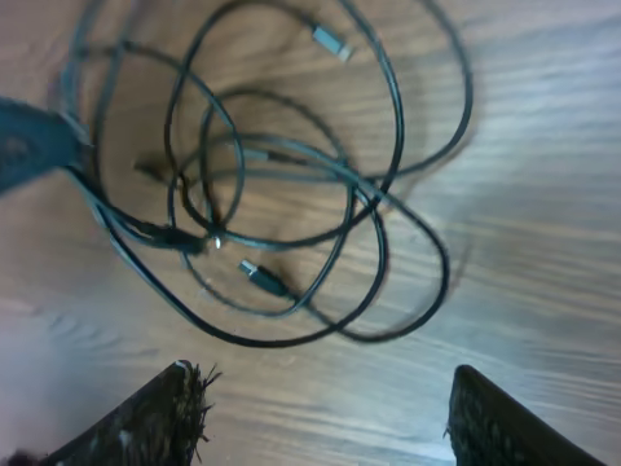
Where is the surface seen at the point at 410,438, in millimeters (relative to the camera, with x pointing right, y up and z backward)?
(73, -148, -299)

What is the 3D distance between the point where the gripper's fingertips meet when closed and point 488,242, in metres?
0.196

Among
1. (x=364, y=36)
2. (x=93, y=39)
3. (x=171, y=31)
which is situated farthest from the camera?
(x=93, y=39)

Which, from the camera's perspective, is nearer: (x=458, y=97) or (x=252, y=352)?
(x=458, y=97)

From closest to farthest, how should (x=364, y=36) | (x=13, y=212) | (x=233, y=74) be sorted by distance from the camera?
(x=364, y=36) → (x=233, y=74) → (x=13, y=212)

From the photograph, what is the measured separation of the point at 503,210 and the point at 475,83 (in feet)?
0.260

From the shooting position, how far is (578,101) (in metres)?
0.225

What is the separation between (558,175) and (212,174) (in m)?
0.252

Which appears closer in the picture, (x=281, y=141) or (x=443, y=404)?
(x=443, y=404)

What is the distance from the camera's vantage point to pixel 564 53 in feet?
0.739

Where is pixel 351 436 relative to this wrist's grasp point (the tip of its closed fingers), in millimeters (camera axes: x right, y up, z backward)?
(27, -123, -227)

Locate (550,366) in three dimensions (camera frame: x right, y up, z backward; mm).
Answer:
(148, -83, -249)

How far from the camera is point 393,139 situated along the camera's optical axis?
27.6cm

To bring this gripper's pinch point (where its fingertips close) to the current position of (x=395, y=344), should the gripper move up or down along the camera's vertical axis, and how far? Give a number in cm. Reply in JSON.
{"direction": "down", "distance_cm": 4.5}

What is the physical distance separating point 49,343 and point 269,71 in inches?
15.68

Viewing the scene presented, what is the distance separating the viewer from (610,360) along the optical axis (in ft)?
0.768

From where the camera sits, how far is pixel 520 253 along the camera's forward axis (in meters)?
0.249

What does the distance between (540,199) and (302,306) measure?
183 mm

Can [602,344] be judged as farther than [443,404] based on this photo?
No

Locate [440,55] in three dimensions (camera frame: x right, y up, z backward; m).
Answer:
(0.081, 0.111, -0.256)

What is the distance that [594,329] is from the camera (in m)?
0.236

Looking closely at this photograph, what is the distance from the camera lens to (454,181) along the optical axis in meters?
0.262

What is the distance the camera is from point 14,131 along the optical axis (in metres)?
0.168

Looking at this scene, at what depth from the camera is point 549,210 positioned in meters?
0.239

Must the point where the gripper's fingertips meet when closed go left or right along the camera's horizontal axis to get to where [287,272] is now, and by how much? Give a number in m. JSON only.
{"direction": "left", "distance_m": 0.022}

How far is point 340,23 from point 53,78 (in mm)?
309

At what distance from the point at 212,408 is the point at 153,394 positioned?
33.9 cm
